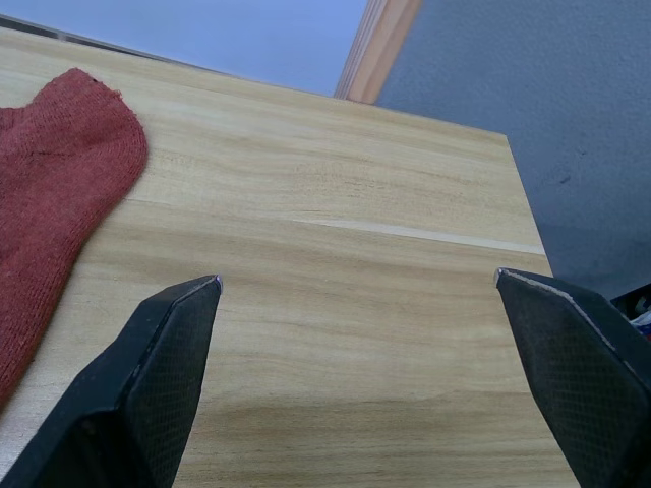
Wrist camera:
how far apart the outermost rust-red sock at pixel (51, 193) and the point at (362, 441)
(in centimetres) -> About 17.0 cm
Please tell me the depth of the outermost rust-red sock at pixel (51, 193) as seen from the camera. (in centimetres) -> About 17.8 cm
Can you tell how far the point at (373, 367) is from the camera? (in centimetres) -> About 16.5 cm
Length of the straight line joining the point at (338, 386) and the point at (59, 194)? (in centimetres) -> About 14.9 cm
